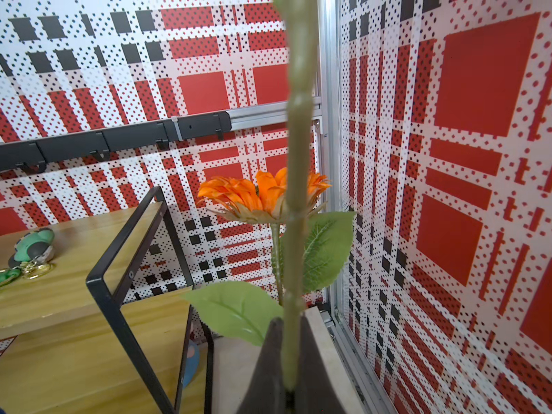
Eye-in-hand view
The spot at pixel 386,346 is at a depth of 41.8 cm.
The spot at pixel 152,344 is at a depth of 36.5 cm.
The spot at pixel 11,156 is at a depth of 32.4 cm.
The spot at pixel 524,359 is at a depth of 18.6 cm.
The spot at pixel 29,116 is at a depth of 34.3 cm.
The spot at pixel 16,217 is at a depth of 39.7 cm.
